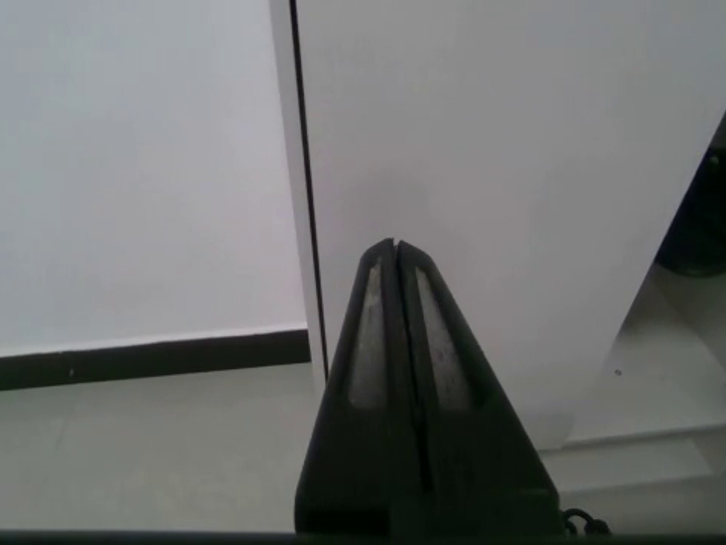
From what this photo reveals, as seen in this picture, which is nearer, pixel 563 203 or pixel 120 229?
pixel 563 203

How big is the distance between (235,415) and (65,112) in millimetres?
455

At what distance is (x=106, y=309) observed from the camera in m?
0.707

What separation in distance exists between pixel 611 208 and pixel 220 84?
0.406m

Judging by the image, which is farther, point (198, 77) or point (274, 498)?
point (274, 498)

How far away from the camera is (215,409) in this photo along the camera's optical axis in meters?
0.744

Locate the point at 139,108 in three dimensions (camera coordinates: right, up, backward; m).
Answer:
(-0.242, 0.178, -0.537)

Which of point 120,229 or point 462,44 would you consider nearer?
point 462,44

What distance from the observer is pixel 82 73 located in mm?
510

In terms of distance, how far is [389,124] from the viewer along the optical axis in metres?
0.269

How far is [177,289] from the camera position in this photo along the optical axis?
697 mm

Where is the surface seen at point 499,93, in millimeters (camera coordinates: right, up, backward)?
(72, 95, -266)

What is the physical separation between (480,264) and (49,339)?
67.6cm

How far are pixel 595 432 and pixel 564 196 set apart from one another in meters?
0.366

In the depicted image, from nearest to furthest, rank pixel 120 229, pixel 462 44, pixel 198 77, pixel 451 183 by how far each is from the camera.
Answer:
pixel 462 44 → pixel 451 183 → pixel 198 77 → pixel 120 229

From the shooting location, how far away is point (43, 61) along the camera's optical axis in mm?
499

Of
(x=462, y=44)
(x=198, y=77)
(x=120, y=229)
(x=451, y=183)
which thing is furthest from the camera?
(x=120, y=229)

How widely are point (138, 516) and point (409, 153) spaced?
2.009 feet

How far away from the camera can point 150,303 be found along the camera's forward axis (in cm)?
70.7

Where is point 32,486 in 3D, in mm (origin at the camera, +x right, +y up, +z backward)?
(-452, -293, -666)

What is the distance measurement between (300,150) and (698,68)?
22.1 cm

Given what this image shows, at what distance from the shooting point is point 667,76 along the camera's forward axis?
27.4 cm

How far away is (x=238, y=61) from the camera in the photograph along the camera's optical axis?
0.516 m
